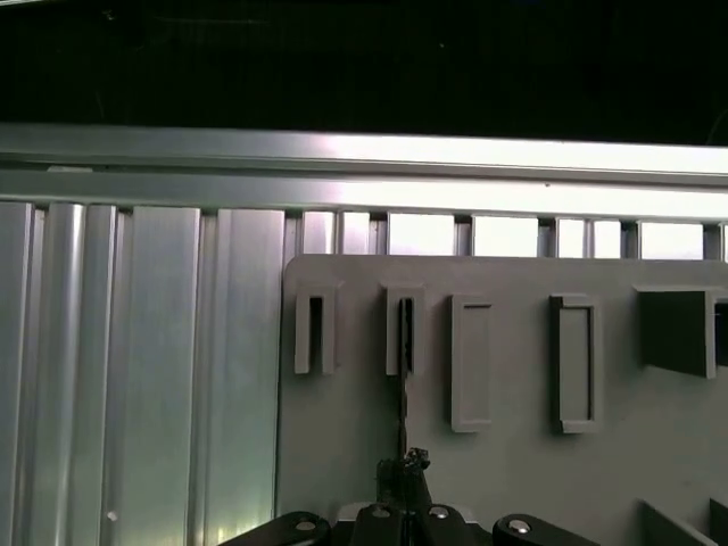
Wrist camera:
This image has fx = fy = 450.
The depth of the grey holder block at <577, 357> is 19.3 cm.
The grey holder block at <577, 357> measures 2.0 cm across.
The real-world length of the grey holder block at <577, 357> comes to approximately 5.8 cm.
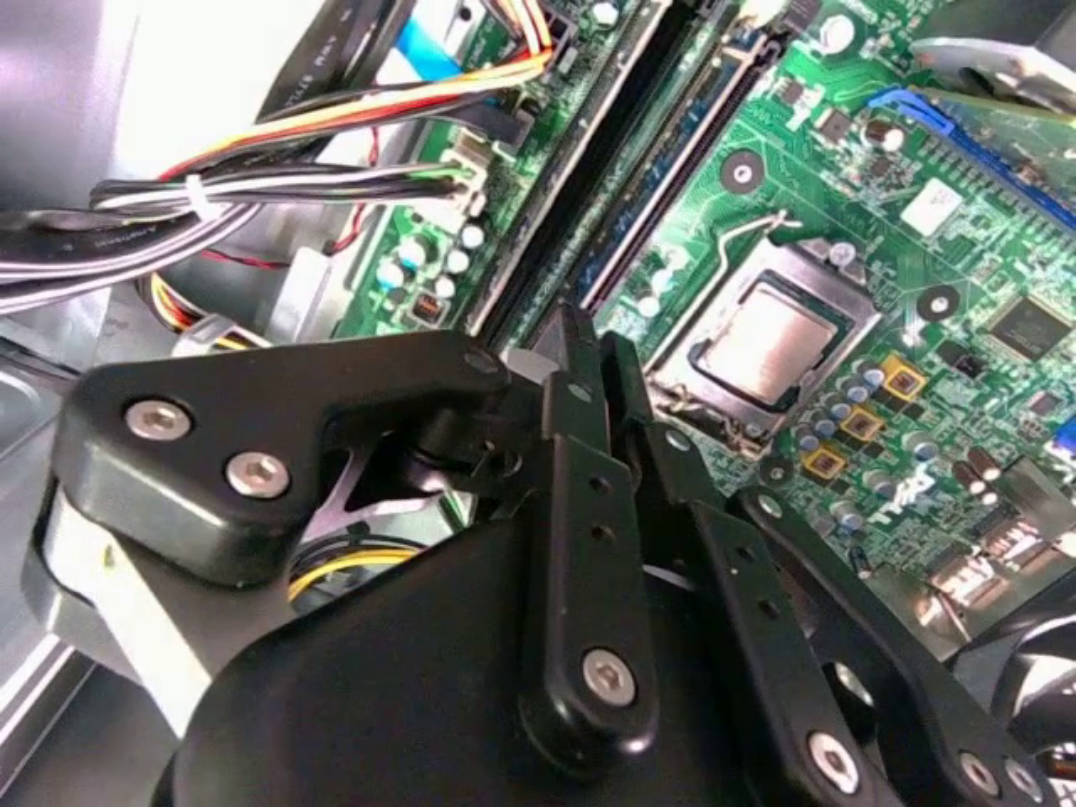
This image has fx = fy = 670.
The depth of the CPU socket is 20.0 cm.
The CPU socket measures 6.4 cm across.
